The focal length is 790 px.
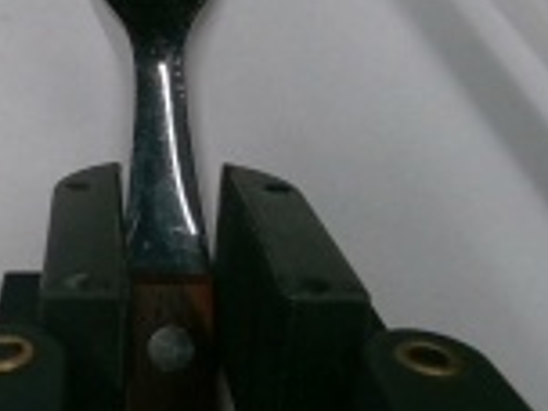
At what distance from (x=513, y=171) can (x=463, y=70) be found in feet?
0.061

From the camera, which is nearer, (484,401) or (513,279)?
(484,401)

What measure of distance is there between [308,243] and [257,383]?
0.048 feet

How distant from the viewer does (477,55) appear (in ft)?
0.452

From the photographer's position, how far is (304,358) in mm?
72

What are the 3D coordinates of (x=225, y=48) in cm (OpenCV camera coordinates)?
(-0.8, -2.5, 12.7)

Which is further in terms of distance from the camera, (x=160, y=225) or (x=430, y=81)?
(x=430, y=81)

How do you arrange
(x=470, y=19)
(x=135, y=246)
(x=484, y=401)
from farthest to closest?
(x=470, y=19), (x=135, y=246), (x=484, y=401)

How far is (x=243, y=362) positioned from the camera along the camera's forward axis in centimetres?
8.1

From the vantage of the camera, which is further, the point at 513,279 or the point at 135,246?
the point at 513,279

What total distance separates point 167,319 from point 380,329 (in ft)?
0.072

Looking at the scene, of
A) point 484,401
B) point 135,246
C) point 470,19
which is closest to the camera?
point 484,401

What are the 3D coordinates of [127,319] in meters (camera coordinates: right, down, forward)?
(-0.014, 0.011, 0.074)

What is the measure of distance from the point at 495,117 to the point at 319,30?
31 mm

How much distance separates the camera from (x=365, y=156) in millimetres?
126

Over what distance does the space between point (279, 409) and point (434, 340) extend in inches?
0.57

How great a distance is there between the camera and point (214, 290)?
0.089 m

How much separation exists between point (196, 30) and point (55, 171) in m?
0.032

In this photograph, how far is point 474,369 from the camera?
7.0 centimetres

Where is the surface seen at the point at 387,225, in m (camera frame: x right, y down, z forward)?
(0.016, 0.003, 0.123)

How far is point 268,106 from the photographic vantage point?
12.6cm

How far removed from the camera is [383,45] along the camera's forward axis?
13.5 centimetres

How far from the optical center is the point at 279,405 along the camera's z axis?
0.238 feet
